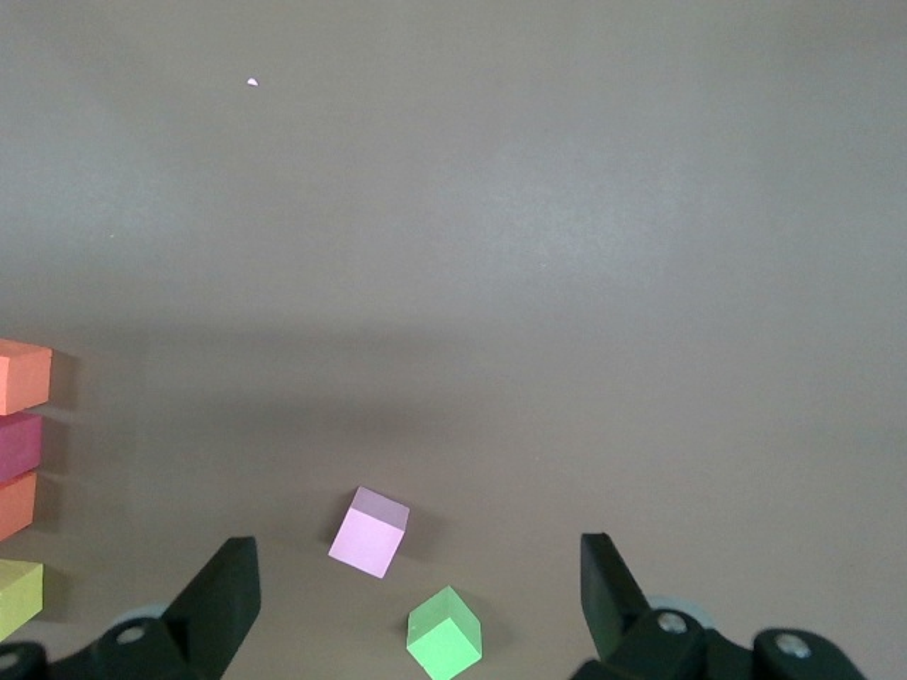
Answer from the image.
Q: Compute the distance along the gripper's forward axis from the finger tips to the loose pink cube.
A: 38.9 centimetres
Q: right shift needed to reach the loose pink cube? Return a boolean.
A: false
